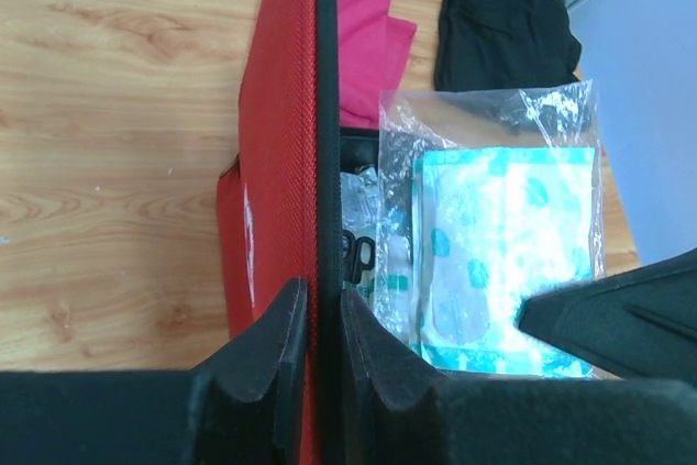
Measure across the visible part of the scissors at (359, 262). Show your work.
Physical size: about 4.2 cm
Endpoints: (359, 237), (359, 281)
Size in the image = 281 - 237 = 44 px
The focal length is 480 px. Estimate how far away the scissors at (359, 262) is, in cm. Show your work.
Depth = focal length * physical size / size in the image = 480 * 4.2 / 44 = 45.8 cm
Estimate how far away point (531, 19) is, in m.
0.655
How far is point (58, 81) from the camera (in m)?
0.419
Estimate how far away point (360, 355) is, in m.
0.090
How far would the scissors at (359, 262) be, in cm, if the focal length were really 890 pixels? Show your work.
Depth = focal length * physical size / size in the image = 890 * 4.2 / 44 = 85.0 cm
